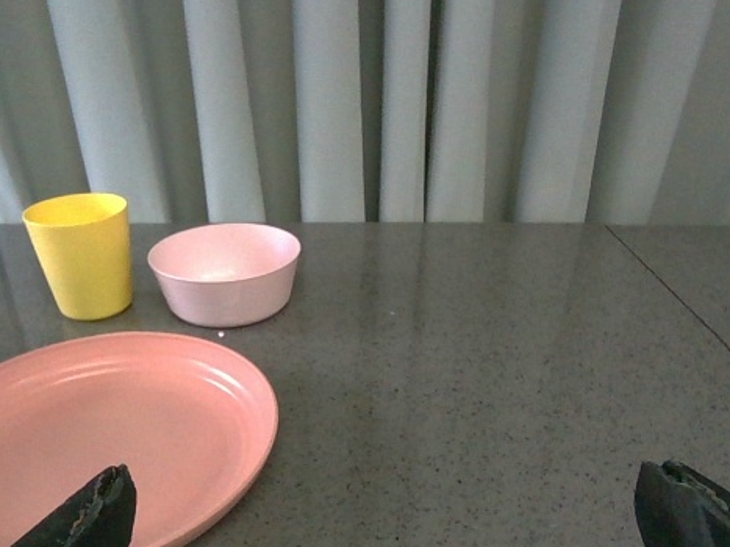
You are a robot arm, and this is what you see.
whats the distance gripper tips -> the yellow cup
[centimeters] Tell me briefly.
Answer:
Roughly 40.3 centimetres.
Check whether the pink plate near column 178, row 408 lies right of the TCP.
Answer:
no
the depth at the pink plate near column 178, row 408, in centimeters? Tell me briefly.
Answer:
Somewhere near 38.3 centimetres.
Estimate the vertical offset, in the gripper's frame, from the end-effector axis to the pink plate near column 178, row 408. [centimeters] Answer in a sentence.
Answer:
It's 15.9 centimetres down.
